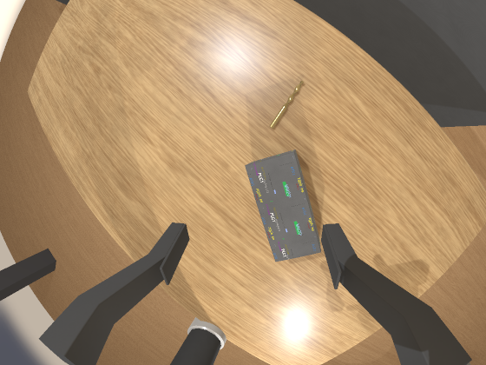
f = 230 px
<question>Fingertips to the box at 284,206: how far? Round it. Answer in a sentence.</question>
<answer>From the end effector fingertips to the box it is 19 cm.</answer>
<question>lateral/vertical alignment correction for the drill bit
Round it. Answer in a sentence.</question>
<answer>Relative to where the gripper currently aims, the drill bit lies 3 cm right and 4 cm up.</answer>
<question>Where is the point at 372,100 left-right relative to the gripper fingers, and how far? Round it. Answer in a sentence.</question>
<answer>Centering the tool tip on the point at 372,100 calls for a sideways translation of 16 cm right.</answer>
